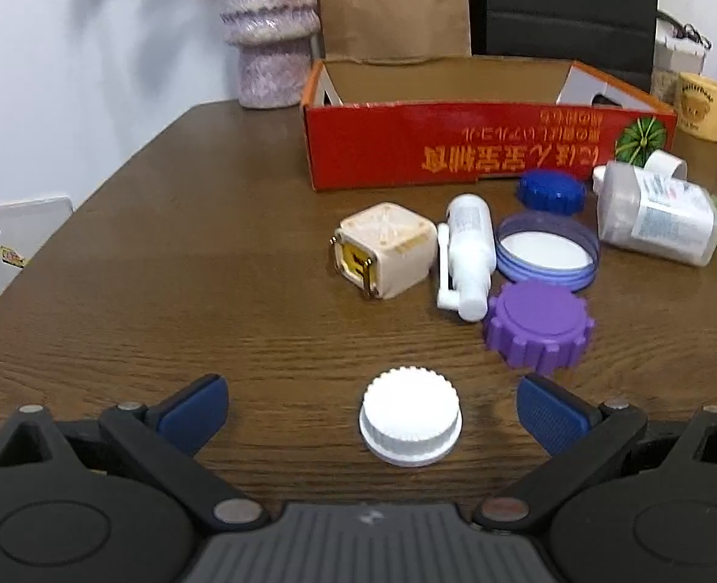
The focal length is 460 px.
Need to know if the point at (452, 261) is further from the camera than the point at (273, 440).
[A] Yes [B] No
Answer: A
please estimate depth for the point at (596, 168)
[A] 704 millimeters [B] 344 millimeters [C] 168 millimeters
Answer: B
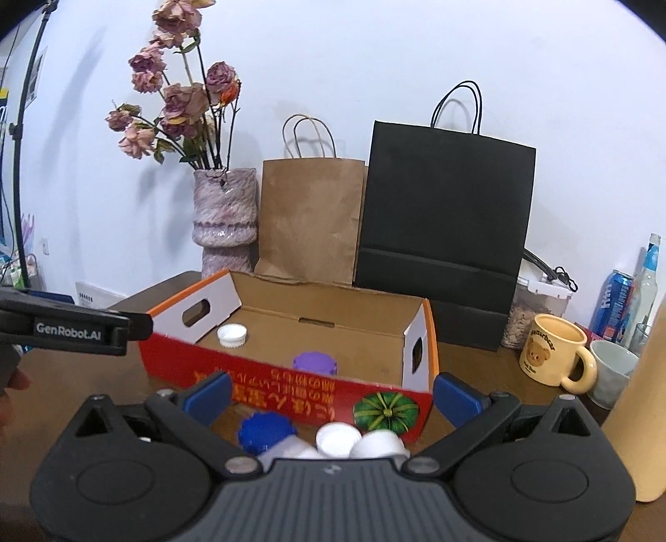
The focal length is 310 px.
Need to know if the point at (376, 41) is further from the camera than the point at (95, 221).
[A] Yes [B] No
Answer: B
please estimate depth for the point at (515, 249)
[A] 198 millimeters [B] 48 millimeters [C] 403 millimeters [D] 98 millimeters
Answer: C
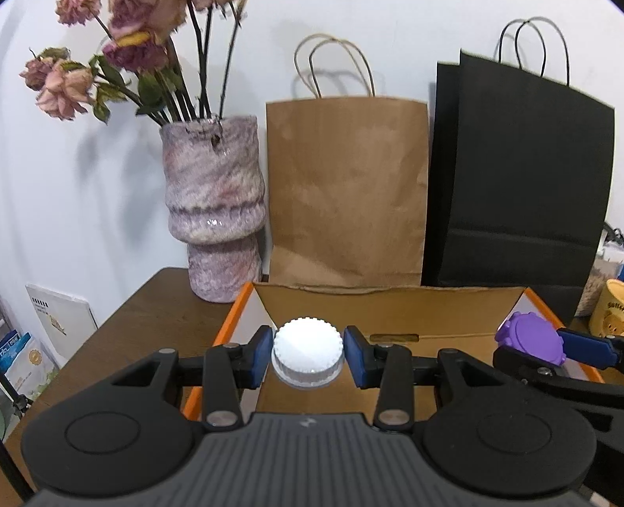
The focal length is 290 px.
Need to know if the point at (448, 57) is further from the camera than the point at (60, 255).
[A] Yes [B] No
Answer: B
please estimate depth for the point at (117, 51)
[A] 87 millimeters [B] 176 millimeters
Answer: B
